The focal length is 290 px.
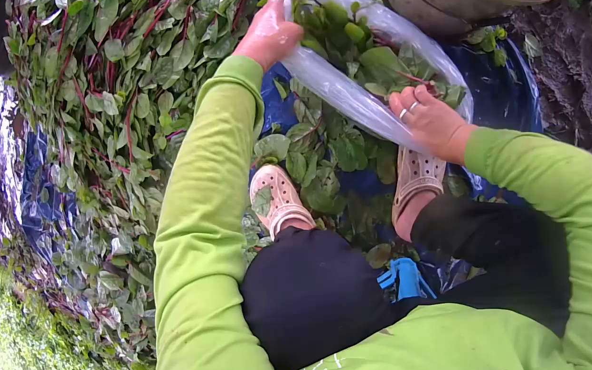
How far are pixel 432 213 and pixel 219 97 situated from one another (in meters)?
0.44

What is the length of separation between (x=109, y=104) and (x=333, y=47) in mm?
468

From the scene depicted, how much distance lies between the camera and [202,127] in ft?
0.93

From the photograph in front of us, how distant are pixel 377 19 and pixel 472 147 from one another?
0.890ft

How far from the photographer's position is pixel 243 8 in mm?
582

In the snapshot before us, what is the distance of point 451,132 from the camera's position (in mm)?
381

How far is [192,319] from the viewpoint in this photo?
0.659 feet

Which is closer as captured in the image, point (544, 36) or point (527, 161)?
point (527, 161)

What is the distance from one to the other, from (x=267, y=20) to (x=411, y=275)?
60.9 cm

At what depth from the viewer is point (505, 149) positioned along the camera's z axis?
0.946 feet

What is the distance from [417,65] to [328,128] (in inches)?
9.78

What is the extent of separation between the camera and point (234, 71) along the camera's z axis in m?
0.30

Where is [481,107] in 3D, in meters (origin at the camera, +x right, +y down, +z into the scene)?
(0.434, -0.190, 0.571)

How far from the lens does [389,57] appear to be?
44.0 cm

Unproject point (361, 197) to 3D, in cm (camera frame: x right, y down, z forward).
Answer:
(15.0, 2.9, 65.8)

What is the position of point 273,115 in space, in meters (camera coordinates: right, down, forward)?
(-0.052, -0.156, 0.638)

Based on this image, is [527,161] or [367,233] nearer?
[527,161]

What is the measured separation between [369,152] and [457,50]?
33.1 cm

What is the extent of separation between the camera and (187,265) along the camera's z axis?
236mm

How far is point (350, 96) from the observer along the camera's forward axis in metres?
0.40
